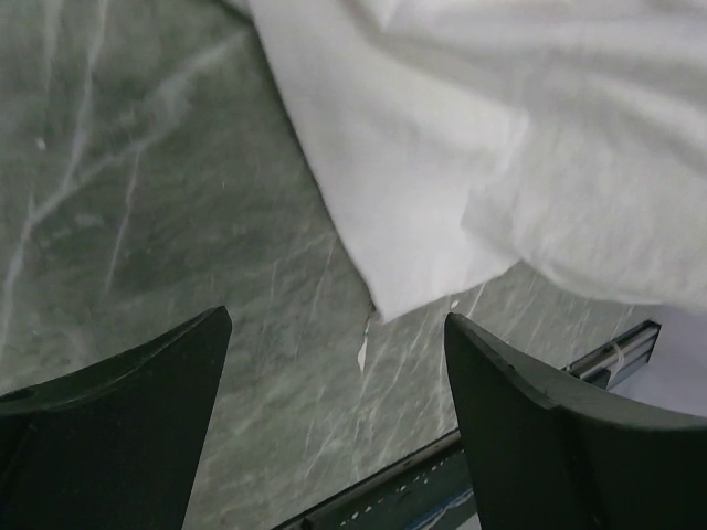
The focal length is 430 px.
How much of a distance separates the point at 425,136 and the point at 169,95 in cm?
13.8

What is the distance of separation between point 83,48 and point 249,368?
0.155 m

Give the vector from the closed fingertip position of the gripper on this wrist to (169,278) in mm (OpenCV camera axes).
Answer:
(-72, -13, 34)

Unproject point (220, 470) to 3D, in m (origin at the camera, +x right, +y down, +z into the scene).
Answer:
(-0.073, 0.112, 0.237)

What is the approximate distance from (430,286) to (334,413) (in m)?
0.105

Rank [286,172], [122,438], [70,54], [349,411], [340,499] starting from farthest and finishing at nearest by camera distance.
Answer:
[340,499] → [349,411] → [286,172] → [70,54] → [122,438]

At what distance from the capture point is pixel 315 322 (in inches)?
9.55

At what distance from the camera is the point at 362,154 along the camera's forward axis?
22.0cm

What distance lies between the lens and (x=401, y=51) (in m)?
0.204

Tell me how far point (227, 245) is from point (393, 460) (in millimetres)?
242

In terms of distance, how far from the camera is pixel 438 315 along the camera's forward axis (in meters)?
0.313

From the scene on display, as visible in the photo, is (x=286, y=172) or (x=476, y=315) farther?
(x=476, y=315)

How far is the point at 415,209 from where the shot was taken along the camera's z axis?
26.0 cm

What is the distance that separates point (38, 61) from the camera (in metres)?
0.134

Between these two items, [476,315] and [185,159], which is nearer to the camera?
[185,159]

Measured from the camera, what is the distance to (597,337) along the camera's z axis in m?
0.545

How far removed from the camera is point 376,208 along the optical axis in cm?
23.8

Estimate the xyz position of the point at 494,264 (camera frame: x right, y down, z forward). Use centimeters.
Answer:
(11.1, -0.3, 33.6)

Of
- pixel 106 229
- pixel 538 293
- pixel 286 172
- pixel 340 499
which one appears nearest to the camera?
pixel 106 229

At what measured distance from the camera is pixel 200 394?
0.403 feet

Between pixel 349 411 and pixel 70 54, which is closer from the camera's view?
pixel 70 54

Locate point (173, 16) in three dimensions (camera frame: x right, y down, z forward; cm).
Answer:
(-6.3, -8.9, 15.1)

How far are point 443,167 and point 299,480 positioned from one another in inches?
8.70

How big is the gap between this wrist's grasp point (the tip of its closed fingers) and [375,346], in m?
0.138

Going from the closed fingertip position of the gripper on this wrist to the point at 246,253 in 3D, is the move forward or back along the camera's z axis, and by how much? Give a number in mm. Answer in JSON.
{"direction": "forward", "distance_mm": 52}

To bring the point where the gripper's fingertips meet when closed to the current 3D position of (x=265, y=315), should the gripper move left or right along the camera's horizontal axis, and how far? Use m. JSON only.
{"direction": "left", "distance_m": 0.038}

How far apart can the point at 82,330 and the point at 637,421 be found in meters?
0.182
